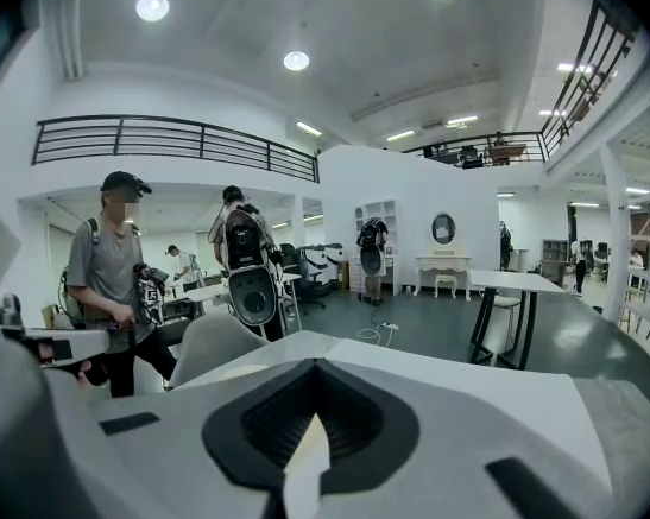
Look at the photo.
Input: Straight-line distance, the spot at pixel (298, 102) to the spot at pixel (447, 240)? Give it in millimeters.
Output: Somewhere around 5597 mm.
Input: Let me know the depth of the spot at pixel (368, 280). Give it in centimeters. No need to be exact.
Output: Roughly 312 cm from the viewpoint.
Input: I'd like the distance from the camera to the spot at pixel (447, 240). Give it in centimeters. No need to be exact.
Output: 309 cm or so.
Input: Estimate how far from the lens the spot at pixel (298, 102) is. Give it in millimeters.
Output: Roughly 4539 mm.
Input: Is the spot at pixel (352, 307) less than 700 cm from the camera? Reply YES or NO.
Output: YES.
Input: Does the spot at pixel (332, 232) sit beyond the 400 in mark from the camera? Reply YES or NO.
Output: NO.
